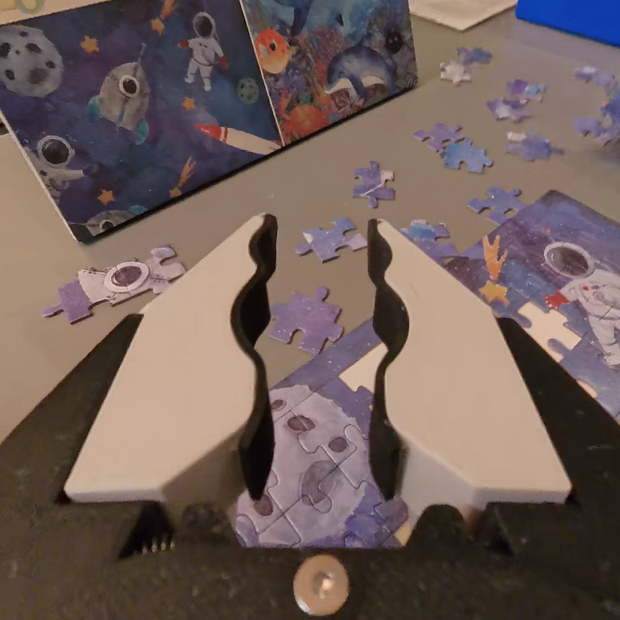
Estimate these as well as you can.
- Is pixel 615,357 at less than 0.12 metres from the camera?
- No.
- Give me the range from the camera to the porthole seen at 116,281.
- Close to 25.2 centimetres.
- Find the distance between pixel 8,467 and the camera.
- Depth: 7.0 centimetres.
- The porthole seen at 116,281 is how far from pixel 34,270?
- approx 4.8 centimetres
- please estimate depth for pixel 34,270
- Its depth is about 25.9 centimetres.
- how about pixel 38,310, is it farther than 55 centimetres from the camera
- No.
